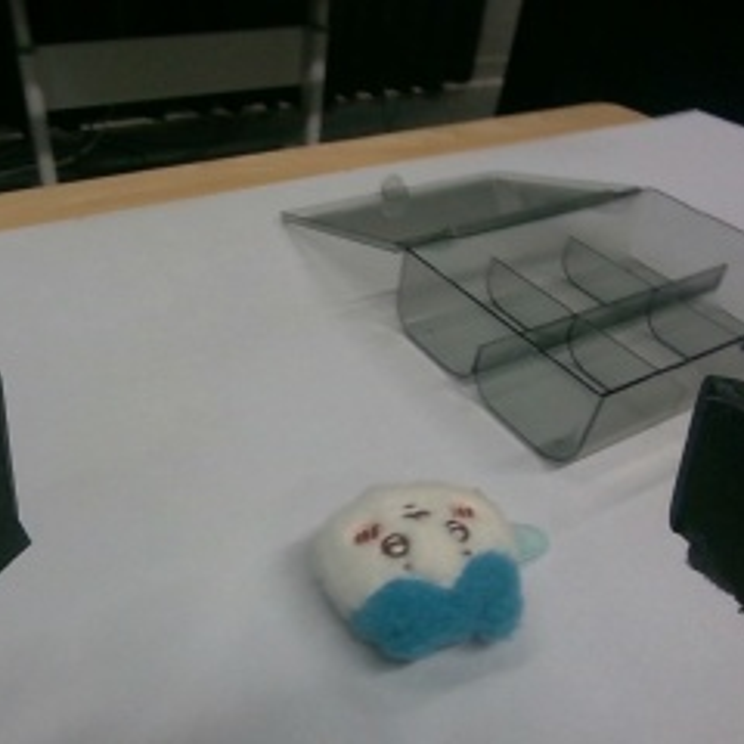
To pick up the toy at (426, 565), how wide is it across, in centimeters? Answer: 6
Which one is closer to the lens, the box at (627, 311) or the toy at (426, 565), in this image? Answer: toy
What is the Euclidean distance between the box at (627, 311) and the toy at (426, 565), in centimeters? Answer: 22
